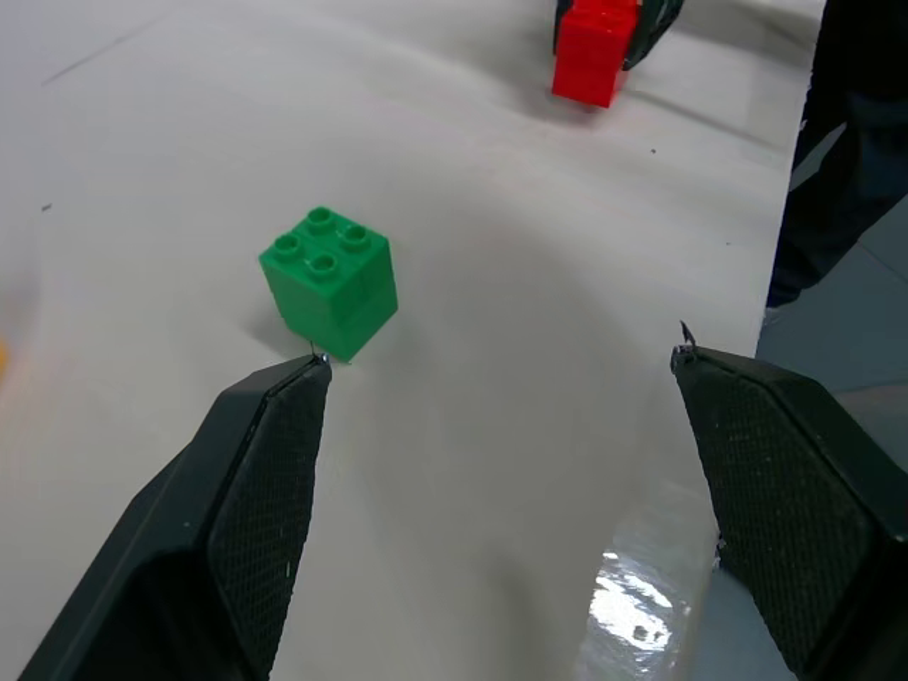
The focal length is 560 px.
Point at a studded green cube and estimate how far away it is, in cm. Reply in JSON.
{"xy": [329, 275], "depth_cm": 17.8}
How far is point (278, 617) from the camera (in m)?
0.071
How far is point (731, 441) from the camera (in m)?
0.083
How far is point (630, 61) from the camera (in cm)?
26.4
